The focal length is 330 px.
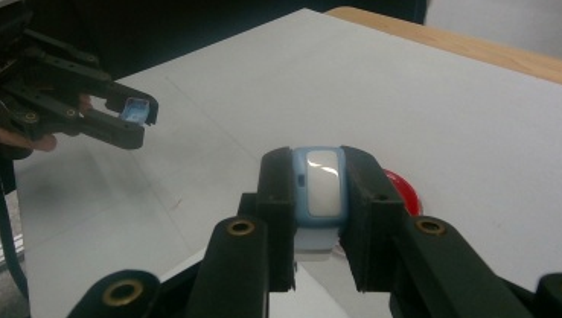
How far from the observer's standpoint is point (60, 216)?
0.290 m

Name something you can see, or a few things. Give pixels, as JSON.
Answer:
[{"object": "light blue stamp", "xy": [317, 183]}]

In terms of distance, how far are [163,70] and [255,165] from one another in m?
0.259

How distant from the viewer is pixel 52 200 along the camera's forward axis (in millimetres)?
306

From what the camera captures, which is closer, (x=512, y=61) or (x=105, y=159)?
(x=105, y=159)

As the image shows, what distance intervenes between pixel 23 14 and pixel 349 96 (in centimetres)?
29.1

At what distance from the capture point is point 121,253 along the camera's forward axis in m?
0.253

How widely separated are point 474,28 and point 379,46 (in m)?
1.374

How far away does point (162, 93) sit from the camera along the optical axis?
0.430m

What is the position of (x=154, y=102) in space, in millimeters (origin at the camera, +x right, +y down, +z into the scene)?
(-98, -44, 257)

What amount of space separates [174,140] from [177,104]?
7.3 centimetres

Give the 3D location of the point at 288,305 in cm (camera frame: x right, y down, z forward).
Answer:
(0.5, 9.1, 20.6)

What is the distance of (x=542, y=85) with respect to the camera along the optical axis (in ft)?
1.109

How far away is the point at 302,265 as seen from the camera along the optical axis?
8.87 inches

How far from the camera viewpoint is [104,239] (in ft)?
0.870

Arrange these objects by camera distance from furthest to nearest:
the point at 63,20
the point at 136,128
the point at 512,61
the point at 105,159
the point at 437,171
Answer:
the point at 63,20 > the point at 512,61 > the point at 105,159 > the point at 437,171 > the point at 136,128

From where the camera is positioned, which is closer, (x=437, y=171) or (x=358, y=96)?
(x=437, y=171)

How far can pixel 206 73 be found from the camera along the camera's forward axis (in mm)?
457
